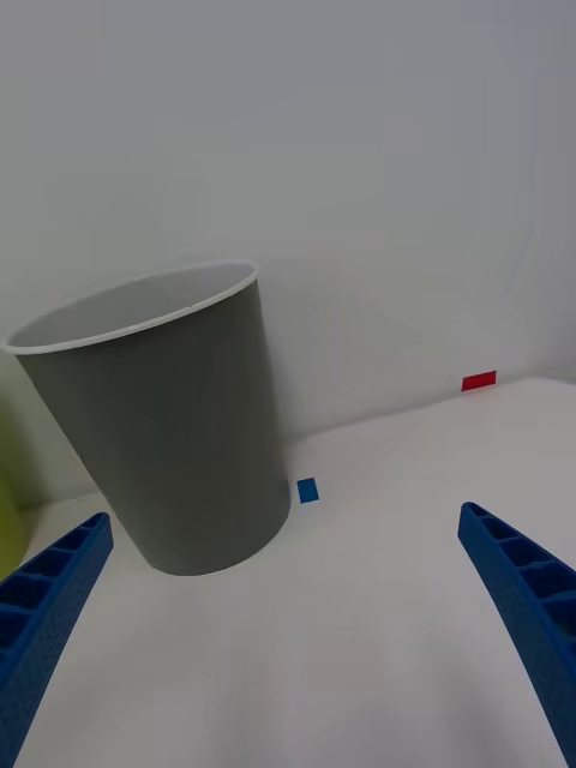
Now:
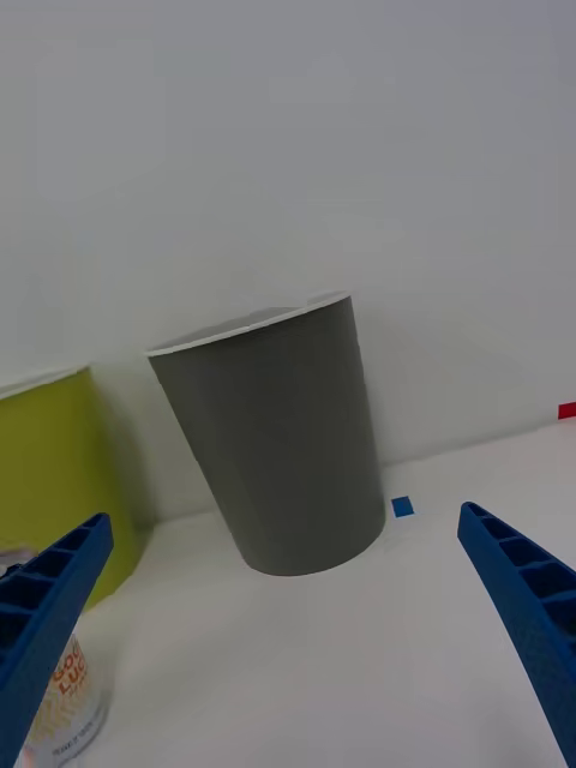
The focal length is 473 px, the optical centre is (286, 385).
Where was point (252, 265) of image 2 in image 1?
[143, 222]
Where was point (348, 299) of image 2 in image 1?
[255, 283]
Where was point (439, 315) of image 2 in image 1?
[353, 285]
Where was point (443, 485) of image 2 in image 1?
[349, 465]
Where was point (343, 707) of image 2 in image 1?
[240, 739]
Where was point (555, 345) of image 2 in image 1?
[464, 319]
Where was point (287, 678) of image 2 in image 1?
[183, 705]
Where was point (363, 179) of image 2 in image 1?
[274, 125]
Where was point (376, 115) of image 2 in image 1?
[291, 46]
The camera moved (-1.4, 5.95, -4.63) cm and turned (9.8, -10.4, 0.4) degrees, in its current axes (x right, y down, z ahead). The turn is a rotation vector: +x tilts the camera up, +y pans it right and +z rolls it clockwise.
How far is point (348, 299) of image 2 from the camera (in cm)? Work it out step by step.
Same point in image 1: (255, 283)
Lens distortion: small
With the camera's turn undone = (255, 283) rotated by (-9.8, 10.4, -0.4) degrees = (341, 365)
Shift in y = 365 − 299 = 66 px
Pixels from centre = 365 − 385 = -20 px
Depth = (focal length × move down − pixels from centre × move ahead) ÷ shift = (473 × 5.95 − (-20) × (-4.63)) ÷ 66 = (2814.35 − 92.6) ÷ 66 = 2721.75 ÷ 66 = 41.2 cm
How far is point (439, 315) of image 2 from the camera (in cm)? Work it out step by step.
Same point in image 1: (353, 285)
Lens distortion: small
With the camera's turn undone = (353, 285) rotated by (-9.8, 10.4, -0.4) degrees = (441, 364)
Shift in y = 364 − 315 = 49 px
Pixels from centre = 364 − 385 = -21 px
Depth = (focal length × move down − pixels from centre × move ahead) ÷ shift = (473 × 5.95 − (-21) × (-4.63)) ÷ 49 = (2814.35 − 97.23) ÷ 49 = 2717.12 ÷ 49 = 55.5 cm
